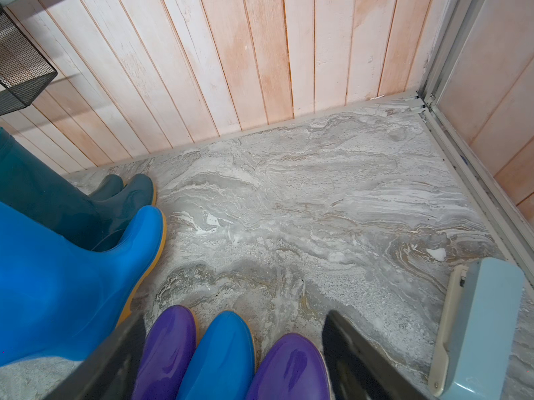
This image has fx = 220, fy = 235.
Forward gap along the approach axis between gripper tips and the bright blue boot at (26, 296)?
approx. 10.5 cm
Gripper-frame vertical error to the purple glossy rubber boot at (291, 375)?
20.2 cm down
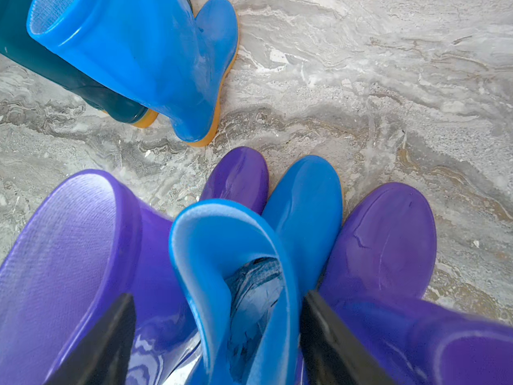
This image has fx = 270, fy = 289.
Forward gap along the approach axis between gripper tips and the bright blue boot at (112, 16)?
approx. 15.6 cm
Gripper-frame vertical error to the bright blue boot at (112, 16)?
8.2 cm up
